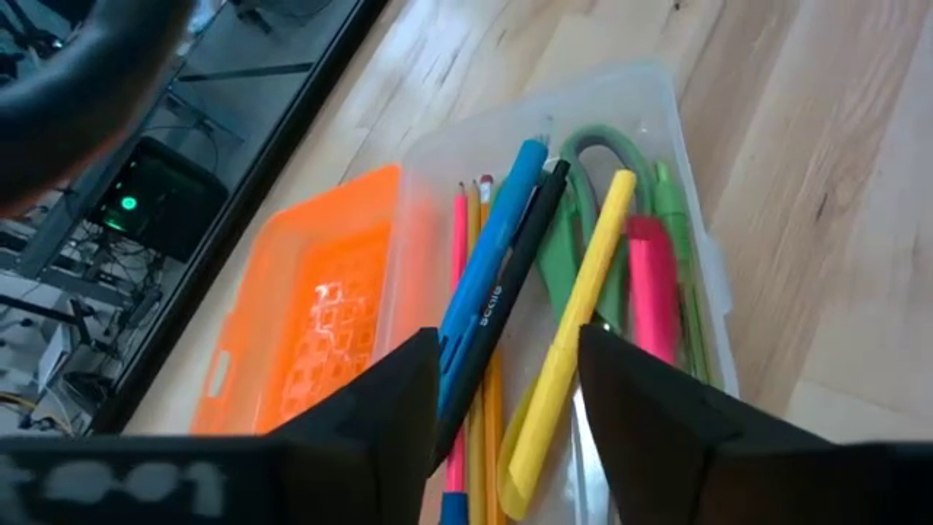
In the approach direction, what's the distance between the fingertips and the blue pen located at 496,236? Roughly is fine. around 10 cm
